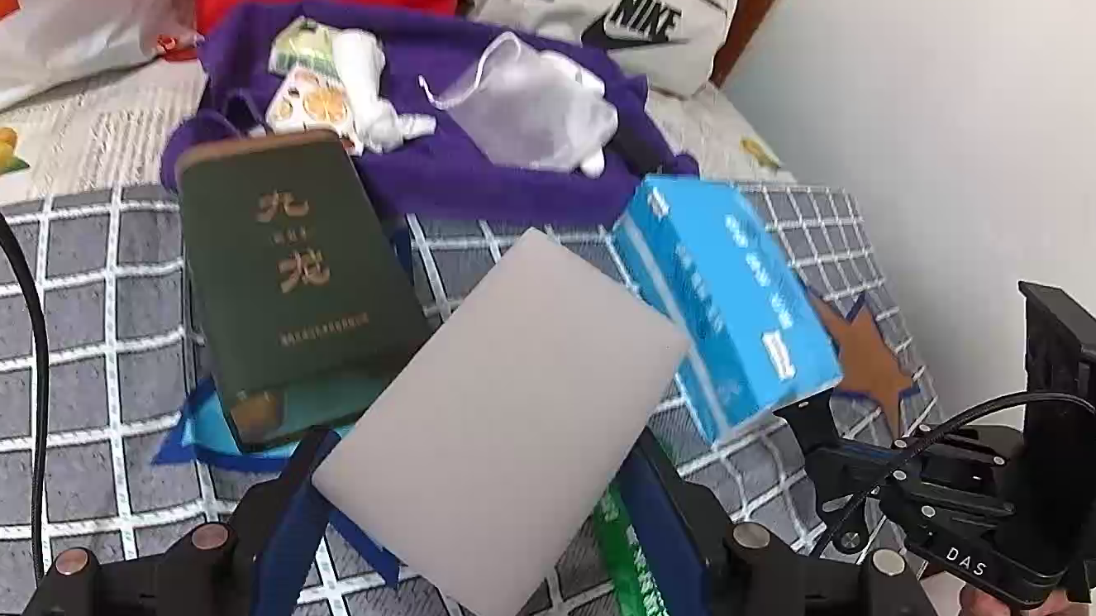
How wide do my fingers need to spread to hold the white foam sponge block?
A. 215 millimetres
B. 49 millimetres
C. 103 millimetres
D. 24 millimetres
B. 49 millimetres
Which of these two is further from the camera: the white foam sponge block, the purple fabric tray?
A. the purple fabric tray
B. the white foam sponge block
A. the purple fabric tray
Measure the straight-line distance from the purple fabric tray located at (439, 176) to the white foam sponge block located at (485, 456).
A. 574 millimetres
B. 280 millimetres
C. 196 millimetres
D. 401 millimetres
C. 196 millimetres
